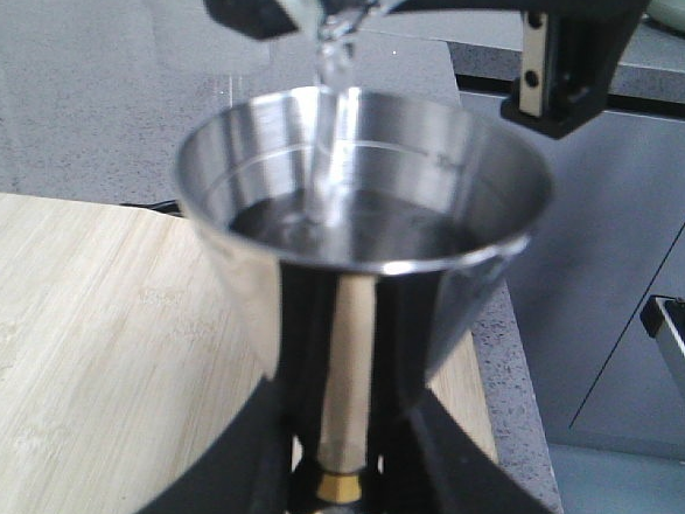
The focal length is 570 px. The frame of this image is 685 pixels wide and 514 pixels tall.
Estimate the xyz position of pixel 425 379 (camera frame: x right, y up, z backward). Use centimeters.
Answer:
(1.1, -1.7, -8.0)

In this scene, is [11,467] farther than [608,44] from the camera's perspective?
Yes

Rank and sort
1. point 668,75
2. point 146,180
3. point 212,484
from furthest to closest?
1. point 668,75
2. point 146,180
3. point 212,484

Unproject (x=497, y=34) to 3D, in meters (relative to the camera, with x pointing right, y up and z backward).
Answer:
(0.202, 0.289, -0.745)

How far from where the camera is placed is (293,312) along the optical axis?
6.2 centimetres

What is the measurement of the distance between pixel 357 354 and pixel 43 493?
179 millimetres

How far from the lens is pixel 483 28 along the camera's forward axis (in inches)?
29.83

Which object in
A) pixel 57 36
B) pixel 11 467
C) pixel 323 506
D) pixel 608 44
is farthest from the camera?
pixel 57 36

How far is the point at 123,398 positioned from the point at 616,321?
925 mm

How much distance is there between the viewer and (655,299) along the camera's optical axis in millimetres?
504

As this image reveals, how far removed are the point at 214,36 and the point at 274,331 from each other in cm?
62.3

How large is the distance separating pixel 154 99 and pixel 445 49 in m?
0.360

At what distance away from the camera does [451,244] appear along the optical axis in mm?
88

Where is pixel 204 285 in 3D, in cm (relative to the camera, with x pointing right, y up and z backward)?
(-6.8, -1.4, -28.5)

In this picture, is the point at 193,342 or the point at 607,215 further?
the point at 607,215

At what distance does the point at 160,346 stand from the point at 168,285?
4.0cm

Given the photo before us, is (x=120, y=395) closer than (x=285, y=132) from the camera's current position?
No

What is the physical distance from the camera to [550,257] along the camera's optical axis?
904 millimetres

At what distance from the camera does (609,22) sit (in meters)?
0.129

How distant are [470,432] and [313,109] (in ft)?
0.592

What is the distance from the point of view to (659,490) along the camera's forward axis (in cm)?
118.7

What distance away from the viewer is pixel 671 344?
18.47 inches

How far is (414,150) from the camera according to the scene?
0.090m
